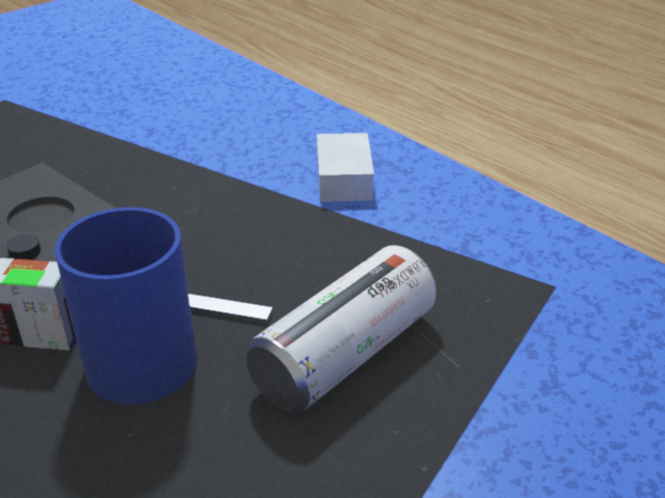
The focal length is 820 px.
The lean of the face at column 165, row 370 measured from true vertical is 0°.
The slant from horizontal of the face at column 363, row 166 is 0°.
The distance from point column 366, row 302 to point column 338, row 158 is 22.4 centimeters.
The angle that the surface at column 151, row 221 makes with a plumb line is 0°.
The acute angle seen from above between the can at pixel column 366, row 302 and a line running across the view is 48°.
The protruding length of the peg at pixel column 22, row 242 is 0.9 centimeters.
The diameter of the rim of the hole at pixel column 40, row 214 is 5.2 centimeters.
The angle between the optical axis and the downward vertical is 54°.
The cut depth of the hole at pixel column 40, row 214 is 0.6 centimeters.
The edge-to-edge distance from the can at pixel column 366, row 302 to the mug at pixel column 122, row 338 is 3.9 centimeters.
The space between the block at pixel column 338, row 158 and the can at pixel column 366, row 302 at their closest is 12.6 centimeters.
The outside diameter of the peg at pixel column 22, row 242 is 2.3 centimeters.
